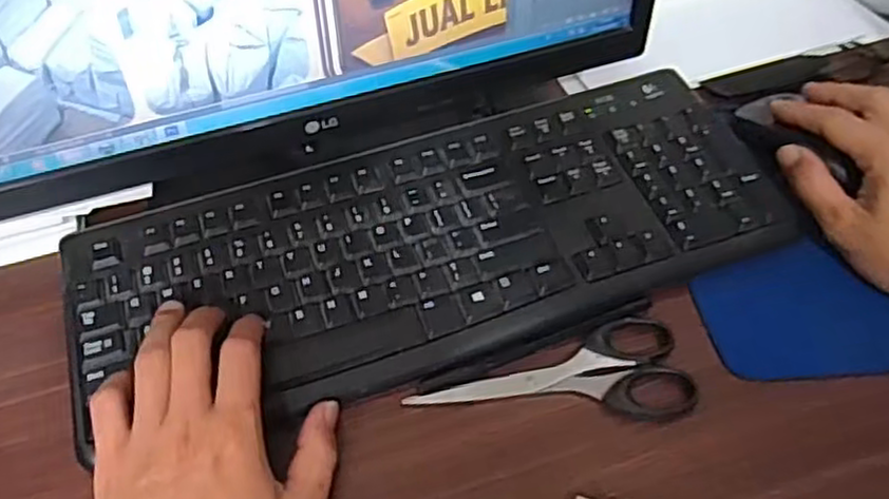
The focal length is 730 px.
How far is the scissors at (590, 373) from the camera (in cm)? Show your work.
Opposite edges: (410, 396), (691, 412)
Physical size across the line of sight ≈ 15.3 cm
Size in pixels = √((691 - 410)² + (412 - 396)²) = 281 px
Distance = focal length · physical size / size in pixels = 730 · 15.3 / 281 = 39.7 cm
